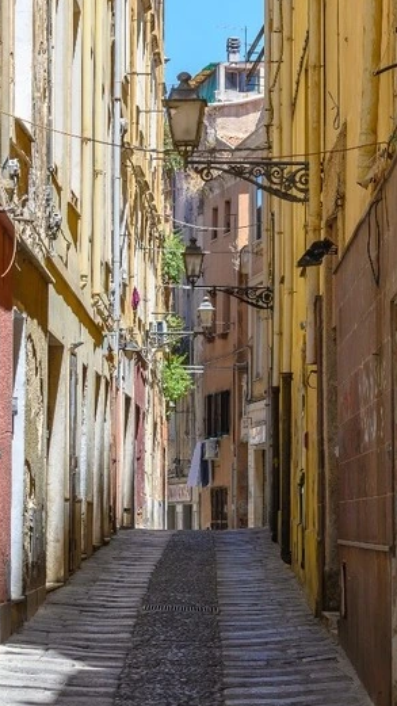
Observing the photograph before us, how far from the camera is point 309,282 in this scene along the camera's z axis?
16.5 m

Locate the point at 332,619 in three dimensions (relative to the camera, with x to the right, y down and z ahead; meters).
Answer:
(1.02, 2.03, 13.81)

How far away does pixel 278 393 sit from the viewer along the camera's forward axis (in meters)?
25.8

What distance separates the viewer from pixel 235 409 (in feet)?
163

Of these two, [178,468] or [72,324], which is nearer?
[72,324]

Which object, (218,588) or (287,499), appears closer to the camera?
(218,588)

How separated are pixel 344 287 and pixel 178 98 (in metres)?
3.63

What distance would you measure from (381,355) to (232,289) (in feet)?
50.7

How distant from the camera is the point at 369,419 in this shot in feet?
36.5

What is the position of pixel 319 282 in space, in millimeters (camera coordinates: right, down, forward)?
(1070, -625, 16057)

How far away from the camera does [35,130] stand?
14431 mm

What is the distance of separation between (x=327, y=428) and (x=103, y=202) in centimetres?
888

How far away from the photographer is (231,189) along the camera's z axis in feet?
178

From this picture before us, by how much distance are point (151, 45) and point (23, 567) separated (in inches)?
884

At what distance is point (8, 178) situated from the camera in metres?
12.5

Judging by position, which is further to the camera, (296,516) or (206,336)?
(206,336)

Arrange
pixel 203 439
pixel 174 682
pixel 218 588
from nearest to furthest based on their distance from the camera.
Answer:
1. pixel 174 682
2. pixel 218 588
3. pixel 203 439

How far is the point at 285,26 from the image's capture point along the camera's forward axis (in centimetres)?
2416

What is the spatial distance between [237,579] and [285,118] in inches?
272

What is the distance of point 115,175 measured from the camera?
24.8m

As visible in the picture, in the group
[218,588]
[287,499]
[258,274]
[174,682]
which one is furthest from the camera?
[258,274]

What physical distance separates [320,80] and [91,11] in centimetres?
498

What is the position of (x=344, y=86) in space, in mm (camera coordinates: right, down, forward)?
(1101, -2008, 13592)
